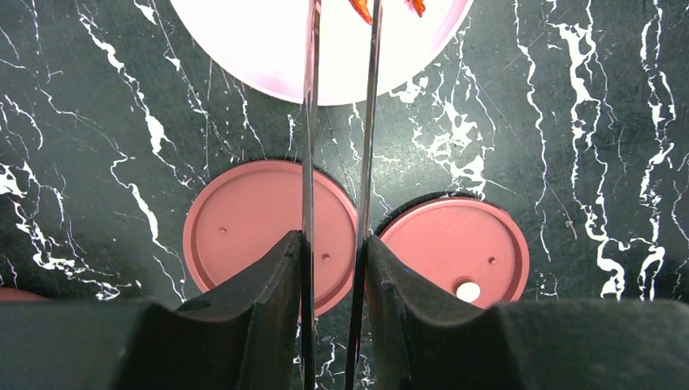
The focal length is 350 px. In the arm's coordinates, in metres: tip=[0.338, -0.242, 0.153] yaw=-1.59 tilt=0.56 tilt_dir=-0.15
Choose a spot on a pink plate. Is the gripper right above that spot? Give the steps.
Pink plate: pixel (249, 32)
Spot straight below the gripper: (320, 166)
Offset right in the picture ~ -0.047 m
Offset up in the picture ~ 0.095 m
Picture right, in the arm's axes = (cos(yaw), sin(yaw)) = (cos(-1.59), sin(-1.59)) = (-0.019, -1.000)
Picture up, in the arm's axes = (-sin(yaw), cos(yaw)) = (1.000, -0.019)
Move = offset right * picture right + offset up * picture up = -0.047 * (-0.019, -1.000) + 0.095 * (1.000, -0.019) = (0.096, 0.045) m
New position = tip + move = (0.338, -0.242) + (0.096, 0.045) = (0.434, -0.197) m
Length of the move = sqrt(0.096**2 + 0.045**2) = 0.106 m
Lined up (within 0.02 m)? 0.106 >= 0.02, so no
